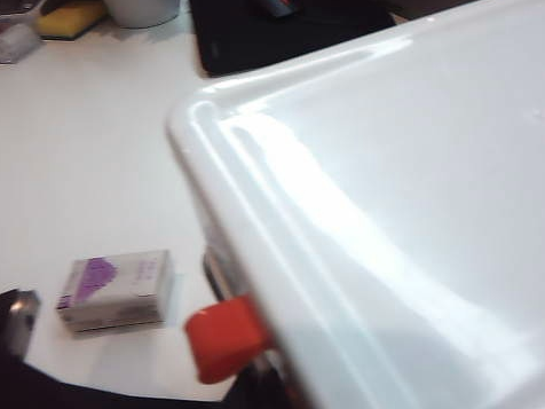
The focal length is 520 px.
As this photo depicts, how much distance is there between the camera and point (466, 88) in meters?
0.147

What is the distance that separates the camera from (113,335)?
1.343 ft

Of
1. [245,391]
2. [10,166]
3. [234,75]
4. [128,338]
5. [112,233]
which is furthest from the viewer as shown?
[234,75]

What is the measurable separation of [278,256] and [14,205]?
52.9 centimetres

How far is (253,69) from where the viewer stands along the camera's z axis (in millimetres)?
720

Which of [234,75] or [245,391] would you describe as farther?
[234,75]

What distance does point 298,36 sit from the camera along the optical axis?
29.50 inches

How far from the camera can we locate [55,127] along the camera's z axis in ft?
2.226

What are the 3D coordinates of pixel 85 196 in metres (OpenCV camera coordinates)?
(-0.193, -0.009, 0.556)

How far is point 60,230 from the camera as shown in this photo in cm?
51.9

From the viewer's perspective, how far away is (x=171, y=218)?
507 mm

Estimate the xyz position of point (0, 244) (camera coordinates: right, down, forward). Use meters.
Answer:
(-0.256, 0.037, 0.516)

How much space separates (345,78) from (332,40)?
608 millimetres

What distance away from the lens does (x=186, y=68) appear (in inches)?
29.99

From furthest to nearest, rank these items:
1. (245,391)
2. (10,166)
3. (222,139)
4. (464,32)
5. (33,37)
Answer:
(33,37), (10,166), (464,32), (222,139), (245,391)

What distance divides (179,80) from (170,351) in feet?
1.469

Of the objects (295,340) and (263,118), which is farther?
(263,118)

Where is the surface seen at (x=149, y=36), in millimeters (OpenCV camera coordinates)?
(-204, -280, 876)

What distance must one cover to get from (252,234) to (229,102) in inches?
2.01

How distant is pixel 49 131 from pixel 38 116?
0.052 metres

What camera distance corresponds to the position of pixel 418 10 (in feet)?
2.476

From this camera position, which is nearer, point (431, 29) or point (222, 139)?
point (222, 139)

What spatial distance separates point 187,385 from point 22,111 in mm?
518
